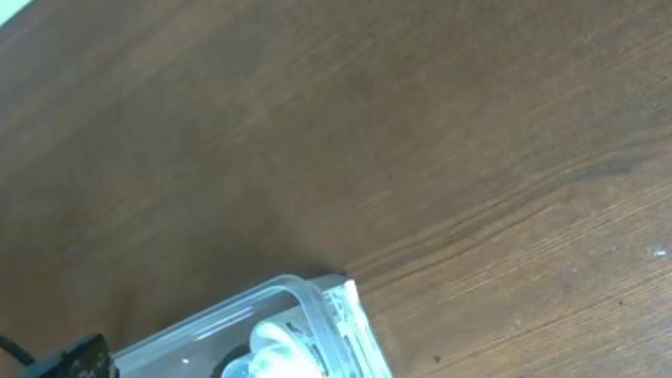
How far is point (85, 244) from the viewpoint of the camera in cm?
57.8

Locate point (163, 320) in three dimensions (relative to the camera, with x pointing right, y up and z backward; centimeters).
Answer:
(-15.5, -11.9, -54.2)

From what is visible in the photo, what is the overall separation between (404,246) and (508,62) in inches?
6.38

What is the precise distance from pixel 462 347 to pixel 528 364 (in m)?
0.049

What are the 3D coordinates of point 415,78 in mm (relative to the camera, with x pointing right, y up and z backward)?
(63, 87, -445)

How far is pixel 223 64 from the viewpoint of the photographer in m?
0.515

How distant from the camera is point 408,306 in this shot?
45.0cm

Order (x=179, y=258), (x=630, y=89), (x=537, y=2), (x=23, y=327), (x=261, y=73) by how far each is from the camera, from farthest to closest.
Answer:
(x=23, y=327), (x=179, y=258), (x=261, y=73), (x=537, y=2), (x=630, y=89)

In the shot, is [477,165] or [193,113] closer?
[477,165]

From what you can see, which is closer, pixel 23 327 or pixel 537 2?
pixel 537 2

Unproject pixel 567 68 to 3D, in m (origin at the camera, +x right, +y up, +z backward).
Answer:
(0.169, 0.088, -0.399)

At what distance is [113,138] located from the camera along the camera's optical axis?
0.564 metres

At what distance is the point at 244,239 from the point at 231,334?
3.26 inches

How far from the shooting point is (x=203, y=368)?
52.3 cm

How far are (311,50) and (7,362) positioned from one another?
0.447m

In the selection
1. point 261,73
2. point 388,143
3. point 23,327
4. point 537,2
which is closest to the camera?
point 537,2

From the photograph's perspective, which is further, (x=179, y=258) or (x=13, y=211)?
(x=13, y=211)

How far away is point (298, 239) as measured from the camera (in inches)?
19.16

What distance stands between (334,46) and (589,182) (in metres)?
0.229

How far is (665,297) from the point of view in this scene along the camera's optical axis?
37.6 centimetres

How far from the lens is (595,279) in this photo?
394 millimetres

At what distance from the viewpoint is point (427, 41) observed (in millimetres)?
441

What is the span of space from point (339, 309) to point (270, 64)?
217mm
